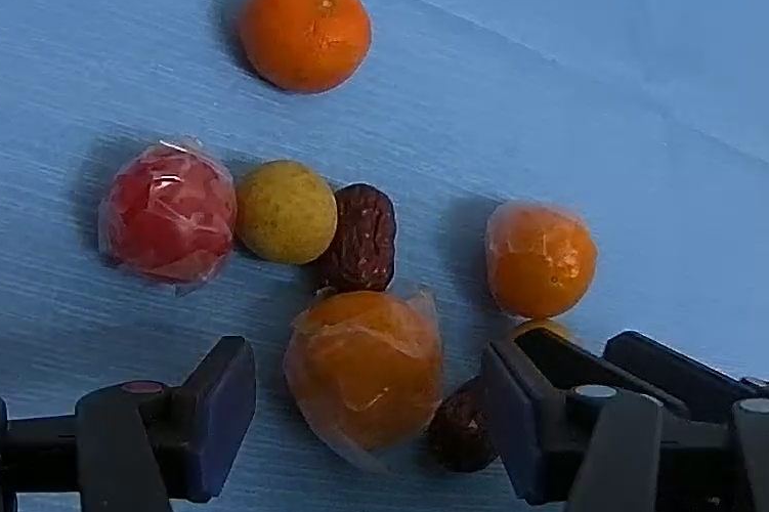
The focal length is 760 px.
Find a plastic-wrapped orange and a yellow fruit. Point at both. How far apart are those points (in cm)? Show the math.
Plastic-wrapped orange: pixel (365, 373), depth ≈ 16.9 cm
Yellow fruit: pixel (285, 211), depth ≈ 19.0 cm
Difference in the image plane ≈ 4.1 cm
Depth difference = 19.0 - 16.9 = 2.1 cm
Distance = √(difference in the image plane² + depth difference²) = √(4.1² + 2.1²) = 4.6 cm
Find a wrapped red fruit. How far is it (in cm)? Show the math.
Pixel: (167, 229)
Edge pixels: (162, 282), (173, 143)
Span in the image = √((173 - 162)² + (282 - 143)²) = 139 px
True span ≈ 3.3 cm
Depth = focal length × true span / span in the image = 760 × 3.3 / 139 = 18.0 cm
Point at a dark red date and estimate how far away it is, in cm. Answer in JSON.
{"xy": [361, 237], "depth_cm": 20.2}
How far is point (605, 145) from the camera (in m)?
0.295
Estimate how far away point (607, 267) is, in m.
0.271
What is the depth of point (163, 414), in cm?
9.7
